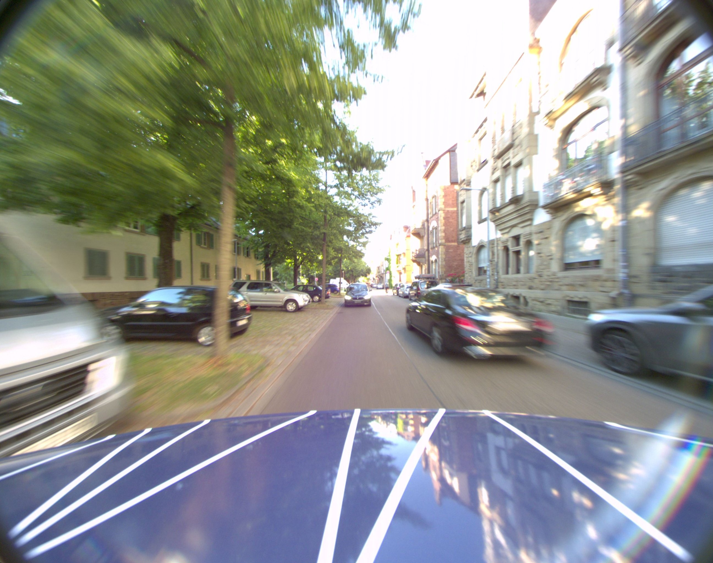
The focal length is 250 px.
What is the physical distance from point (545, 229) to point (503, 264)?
11.7 feet

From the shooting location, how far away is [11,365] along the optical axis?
5.47 feet

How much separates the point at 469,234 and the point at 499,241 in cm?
378

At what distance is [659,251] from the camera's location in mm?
6948

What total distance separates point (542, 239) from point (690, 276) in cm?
534

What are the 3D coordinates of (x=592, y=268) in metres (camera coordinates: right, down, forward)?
(8.39, -0.55, 8.96)

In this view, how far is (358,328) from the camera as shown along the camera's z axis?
9.49 metres

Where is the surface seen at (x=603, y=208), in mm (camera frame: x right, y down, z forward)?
(8127, -2508, 8302)

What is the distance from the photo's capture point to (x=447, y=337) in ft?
14.0

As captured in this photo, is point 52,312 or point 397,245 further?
point 397,245

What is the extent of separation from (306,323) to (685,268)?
1144 centimetres

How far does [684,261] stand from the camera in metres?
6.40

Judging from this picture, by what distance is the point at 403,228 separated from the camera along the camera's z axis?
54.0 metres

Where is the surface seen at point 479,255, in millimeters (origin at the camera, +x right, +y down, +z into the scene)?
(8490, -2022, 17411)

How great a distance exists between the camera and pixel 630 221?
749 centimetres

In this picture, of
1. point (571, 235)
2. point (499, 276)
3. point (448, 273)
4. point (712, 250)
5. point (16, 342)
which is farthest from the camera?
point (448, 273)

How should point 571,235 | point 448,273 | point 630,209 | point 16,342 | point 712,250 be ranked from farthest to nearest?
point 448,273, point 571,235, point 630,209, point 712,250, point 16,342

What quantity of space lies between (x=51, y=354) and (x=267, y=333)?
657 cm

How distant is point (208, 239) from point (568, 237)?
2523cm

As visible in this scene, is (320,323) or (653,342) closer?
(653,342)

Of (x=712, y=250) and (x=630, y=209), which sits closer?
(x=712, y=250)

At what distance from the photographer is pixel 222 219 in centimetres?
414

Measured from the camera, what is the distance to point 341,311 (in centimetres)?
1520
